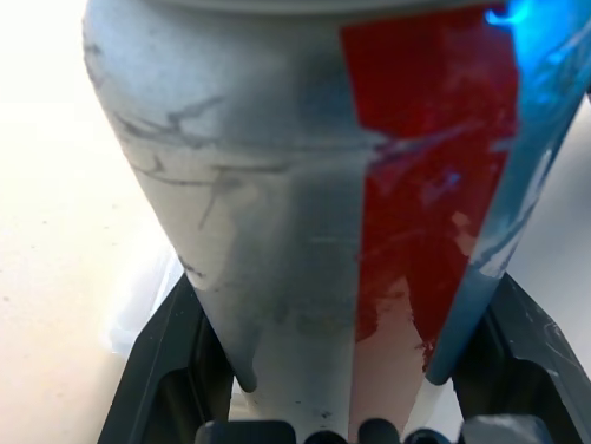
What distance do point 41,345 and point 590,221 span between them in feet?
0.980

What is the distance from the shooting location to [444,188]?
5.3cm

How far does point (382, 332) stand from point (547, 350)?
0.101ft

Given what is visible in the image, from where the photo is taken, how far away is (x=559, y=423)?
2.74 inches

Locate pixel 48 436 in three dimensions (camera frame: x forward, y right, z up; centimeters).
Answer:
(18.3, -9.9, -8.6)

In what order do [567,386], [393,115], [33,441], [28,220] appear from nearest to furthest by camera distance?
[393,115], [567,386], [33,441], [28,220]

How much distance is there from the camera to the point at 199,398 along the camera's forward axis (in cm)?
8.3

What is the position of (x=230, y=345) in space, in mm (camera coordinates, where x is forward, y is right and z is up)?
(84, -12, -22)

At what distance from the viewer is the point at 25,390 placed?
19.5cm

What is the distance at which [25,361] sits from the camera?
20.4 cm

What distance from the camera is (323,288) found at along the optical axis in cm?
6.3

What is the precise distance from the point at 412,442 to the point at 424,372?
25 mm

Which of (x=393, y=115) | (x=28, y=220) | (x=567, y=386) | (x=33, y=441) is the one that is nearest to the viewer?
(x=393, y=115)

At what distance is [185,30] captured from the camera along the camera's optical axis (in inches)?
1.86

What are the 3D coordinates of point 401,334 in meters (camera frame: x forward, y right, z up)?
(0.072, 0.017, -0.018)

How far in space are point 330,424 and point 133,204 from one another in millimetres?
208

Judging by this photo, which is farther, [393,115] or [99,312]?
[99,312]

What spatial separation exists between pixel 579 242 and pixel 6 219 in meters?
0.321

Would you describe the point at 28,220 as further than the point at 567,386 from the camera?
Yes

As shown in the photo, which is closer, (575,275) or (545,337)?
(545,337)

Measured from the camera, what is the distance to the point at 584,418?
2.65 inches

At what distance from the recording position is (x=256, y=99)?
0.048 meters

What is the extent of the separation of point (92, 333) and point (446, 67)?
8.24 inches
